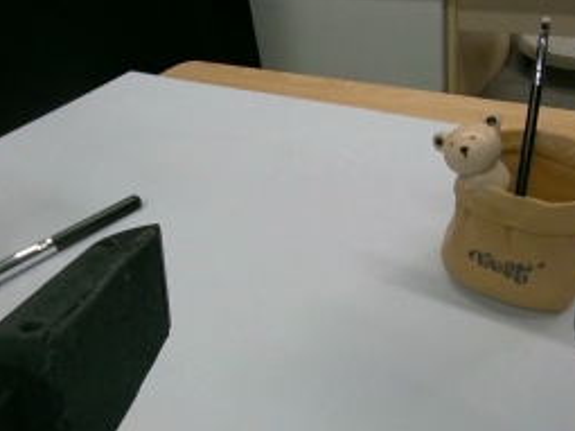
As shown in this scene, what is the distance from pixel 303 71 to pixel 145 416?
1.680 m

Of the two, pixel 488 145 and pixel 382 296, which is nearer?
pixel 488 145

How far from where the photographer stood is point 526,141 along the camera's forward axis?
257 millimetres

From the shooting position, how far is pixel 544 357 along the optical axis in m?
0.236

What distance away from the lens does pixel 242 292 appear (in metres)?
0.317

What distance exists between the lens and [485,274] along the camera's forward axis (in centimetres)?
25.5

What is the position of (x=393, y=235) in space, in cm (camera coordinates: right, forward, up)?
(7.3, 33.1, -1.4)

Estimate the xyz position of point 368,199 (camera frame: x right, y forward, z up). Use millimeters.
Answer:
(62, 368, 12)

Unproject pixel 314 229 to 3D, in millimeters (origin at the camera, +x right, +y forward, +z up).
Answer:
(20, 353, -10)

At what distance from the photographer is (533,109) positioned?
0.258 m

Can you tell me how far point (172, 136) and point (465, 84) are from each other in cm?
135.5

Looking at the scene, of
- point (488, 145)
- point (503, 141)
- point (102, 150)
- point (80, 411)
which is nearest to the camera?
point (80, 411)

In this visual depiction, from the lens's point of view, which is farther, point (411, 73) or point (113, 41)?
point (411, 73)

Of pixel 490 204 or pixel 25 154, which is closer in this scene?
pixel 490 204

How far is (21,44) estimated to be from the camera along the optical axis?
3.741 feet

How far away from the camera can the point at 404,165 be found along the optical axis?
395 mm

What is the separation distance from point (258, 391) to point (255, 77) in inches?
19.40

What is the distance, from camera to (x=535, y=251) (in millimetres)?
230

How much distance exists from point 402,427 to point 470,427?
31mm

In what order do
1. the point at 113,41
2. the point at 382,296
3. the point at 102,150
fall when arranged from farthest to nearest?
the point at 113,41
the point at 102,150
the point at 382,296

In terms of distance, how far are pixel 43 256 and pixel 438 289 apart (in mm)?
292

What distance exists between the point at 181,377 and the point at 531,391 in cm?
18.1

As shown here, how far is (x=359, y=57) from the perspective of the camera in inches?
64.85
